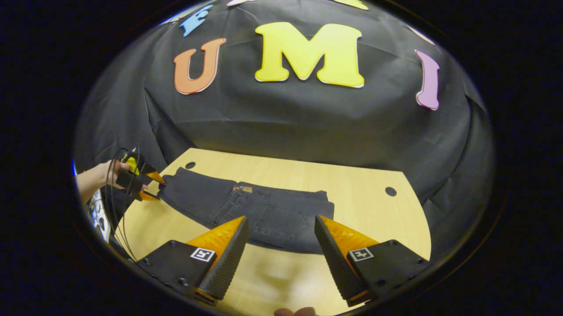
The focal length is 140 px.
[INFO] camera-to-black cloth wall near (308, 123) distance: 0.483 m
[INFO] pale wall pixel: not found
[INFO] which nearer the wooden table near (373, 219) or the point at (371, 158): the wooden table near (373, 219)
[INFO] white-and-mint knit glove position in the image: white-and-mint knit glove not visible
